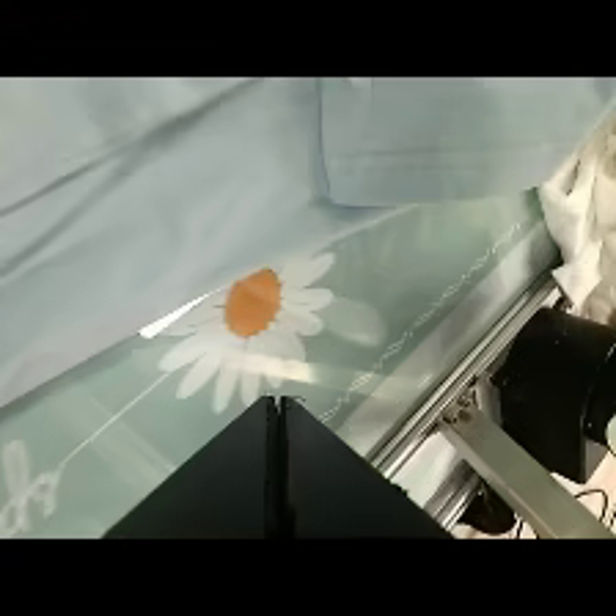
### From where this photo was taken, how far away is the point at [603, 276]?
60.3 cm.

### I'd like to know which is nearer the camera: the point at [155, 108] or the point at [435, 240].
The point at [155, 108].

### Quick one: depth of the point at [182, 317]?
31.4 cm.

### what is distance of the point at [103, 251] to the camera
27.4 cm.

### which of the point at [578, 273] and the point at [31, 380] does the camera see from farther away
The point at [578, 273].

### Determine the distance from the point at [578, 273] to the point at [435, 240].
20.3 cm.

